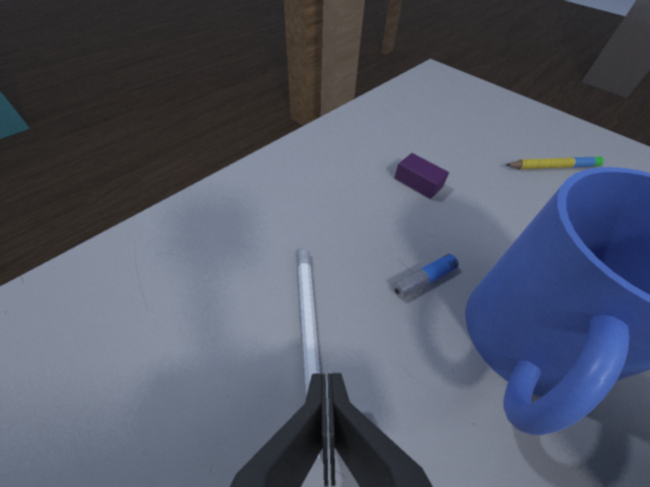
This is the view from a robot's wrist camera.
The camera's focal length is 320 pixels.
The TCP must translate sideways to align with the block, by 7.2 cm to the right.
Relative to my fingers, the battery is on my right.
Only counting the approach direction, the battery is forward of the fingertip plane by 6.2 cm.
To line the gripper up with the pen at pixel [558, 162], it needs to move 19.5 cm to the right.
